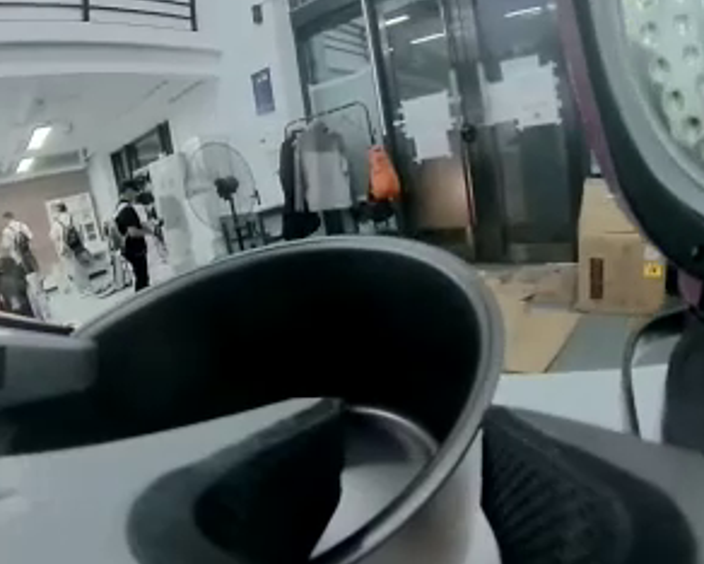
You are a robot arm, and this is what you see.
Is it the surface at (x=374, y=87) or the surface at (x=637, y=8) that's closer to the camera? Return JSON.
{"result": "surface at (x=637, y=8)"}
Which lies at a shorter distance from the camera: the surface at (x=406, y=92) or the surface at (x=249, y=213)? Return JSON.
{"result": "surface at (x=406, y=92)"}
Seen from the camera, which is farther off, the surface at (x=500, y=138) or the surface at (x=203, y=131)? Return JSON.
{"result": "surface at (x=203, y=131)"}
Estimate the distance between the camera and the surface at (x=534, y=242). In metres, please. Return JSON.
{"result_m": 2.67}
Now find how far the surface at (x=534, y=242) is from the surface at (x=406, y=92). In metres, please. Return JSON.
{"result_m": 1.69}
